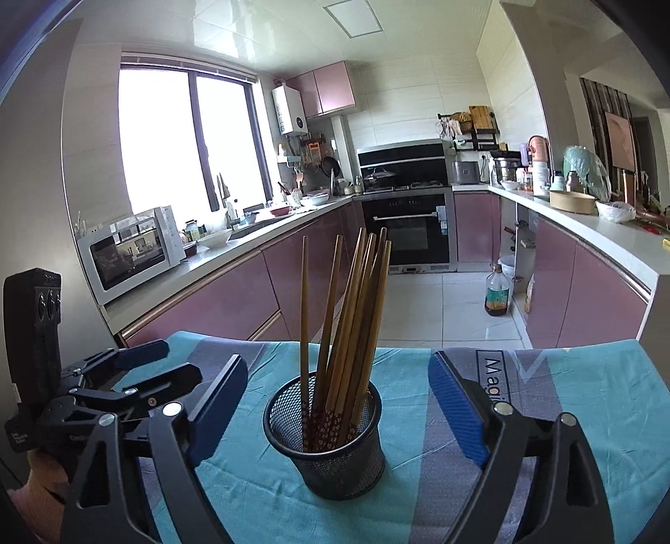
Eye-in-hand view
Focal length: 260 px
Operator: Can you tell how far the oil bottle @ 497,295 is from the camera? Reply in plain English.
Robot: The camera is separated from the oil bottle @ 497,295 by 1.41 meters.
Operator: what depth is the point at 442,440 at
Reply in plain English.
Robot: The camera's distance to the point at 442,440 comes out to 0.20 meters.
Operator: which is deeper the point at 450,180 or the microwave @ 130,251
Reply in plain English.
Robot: Between the point at 450,180 and the microwave @ 130,251, the more distant from the lens is the point at 450,180.
